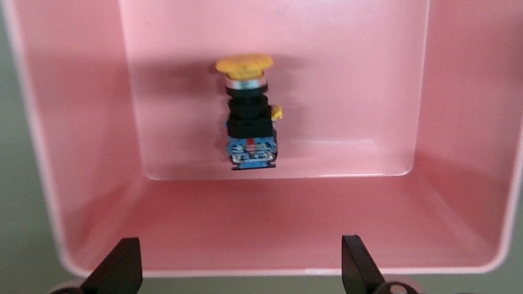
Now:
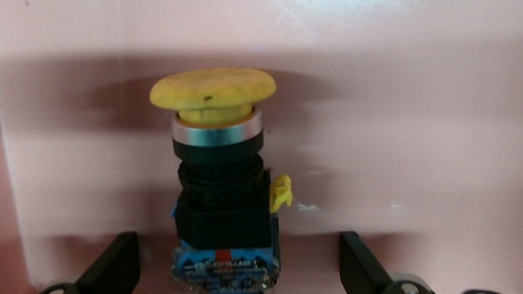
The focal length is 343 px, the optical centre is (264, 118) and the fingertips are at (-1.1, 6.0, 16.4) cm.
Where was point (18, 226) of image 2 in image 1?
[139, 142]
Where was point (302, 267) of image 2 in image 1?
[289, 154]
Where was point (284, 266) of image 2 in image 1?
[280, 152]
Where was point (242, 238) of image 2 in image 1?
[258, 132]
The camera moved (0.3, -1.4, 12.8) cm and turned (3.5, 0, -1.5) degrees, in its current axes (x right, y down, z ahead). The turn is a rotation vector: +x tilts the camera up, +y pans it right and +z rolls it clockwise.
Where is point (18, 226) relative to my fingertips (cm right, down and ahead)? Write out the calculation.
In image 1: (139, 142)
Lens distortion: small
Corrected for the turn = (139, 142) rotated by (-3.5, 0, 1.5) degrees = (137, 160)
Disparity in x = 137 - 18 = 119 px
Pixels from centre = 137 - 264 = -127 px
Depth = (focal length * move right - pixels from centre * move ahead) / disparity = (343 * 0.3 - (-127) * 12.8) / 119 = (102.9 - (-1625.6)) / 119 = 1728.5 / 119 = 14.5 cm
Right of the camera = (x - centre x) * depth / focal length = (18 - 264) * 14.5 / 343 = -10.4 cm
Down from the camera = (y - centre y) * depth / focal length = (226 - 118) * 14.5 / 343 = 4.6 cm
Offset = (right, down, depth) - fingertips = (-10.4, 4.6, 14.5) - (-1.1, 6.0, 16.4) = (-9.3, -1.4, -1.9) cm
Would closing now pinch that exact spot? no
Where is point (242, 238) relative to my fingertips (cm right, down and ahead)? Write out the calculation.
In image 1: (258, 132)
Lens distortion: small
Corrected for the turn = (258, 132) rotated by (-3.5, 0, 1.5) degrees = (257, 153)
Disparity in y = 153 - 238 = -85 px
Pixels from centre = 153 - 118 = 35 px
Depth = (focal length * move down - pixels from centre * move ahead) / disparity = (343 * (-1.4) - 35 * 12.8) / (-85) = (-480.2 - 448) / (-85) = -928.2 / (-85) = 10.9 cm
Right of the camera = (x - centre x) * depth / focal length = (242 - 264) * 10.9 / 343 = -0.7 cm
Down from the camera = (y - centre y) * depth / focal length = (238 - 118) * 10.9 / 343 = 3.8 cm
Offset = (right, down, depth) - fingertips = (-0.7, 3.8, 10.9) - (-1.1, 6.0, 16.4) = (0.4, -2.2, -5.5) cm
Would closing now pinch that exact spot? no
